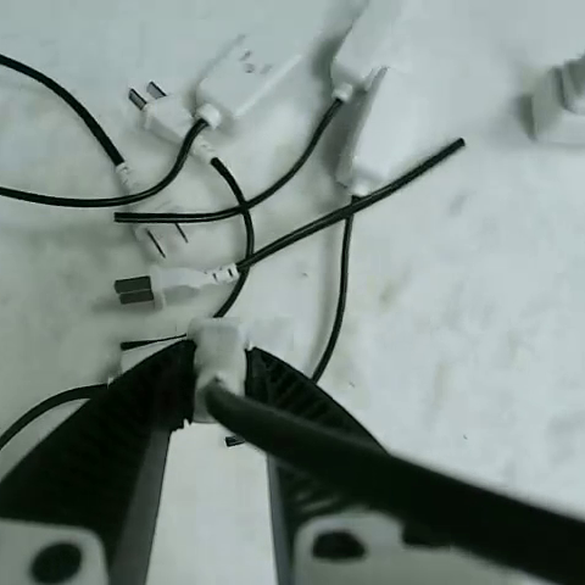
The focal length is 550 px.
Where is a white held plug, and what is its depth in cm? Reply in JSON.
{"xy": [217, 335], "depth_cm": 13.7}
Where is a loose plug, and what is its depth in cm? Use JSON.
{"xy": [165, 289], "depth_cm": 23.7}
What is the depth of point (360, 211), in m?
0.260
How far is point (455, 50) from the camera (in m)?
0.282
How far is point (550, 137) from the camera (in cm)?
25.7
